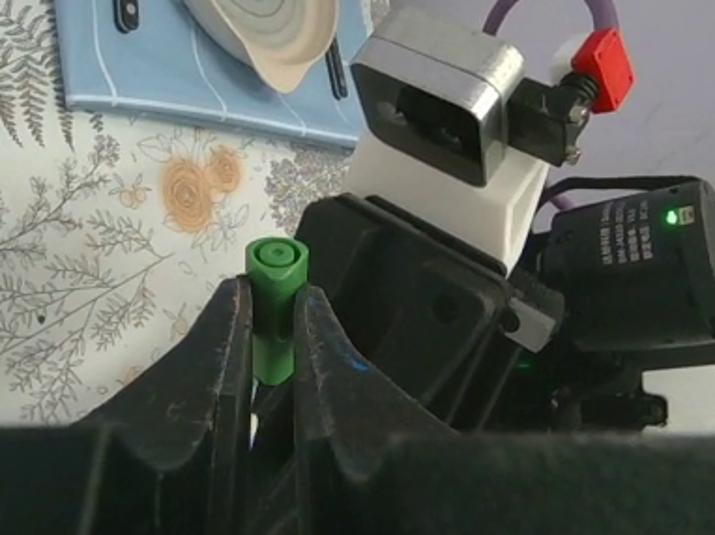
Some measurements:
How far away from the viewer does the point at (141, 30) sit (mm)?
About 403 mm.
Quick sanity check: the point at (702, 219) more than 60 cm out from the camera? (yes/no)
No
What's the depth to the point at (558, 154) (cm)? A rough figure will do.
Roughly 20 cm from the viewpoint.
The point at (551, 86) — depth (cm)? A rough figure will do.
Roughly 19 cm from the viewpoint.
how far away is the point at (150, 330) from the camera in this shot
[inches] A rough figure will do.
It's about 15 in away.
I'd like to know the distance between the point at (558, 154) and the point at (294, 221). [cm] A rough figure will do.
Around 33 cm, point to point.
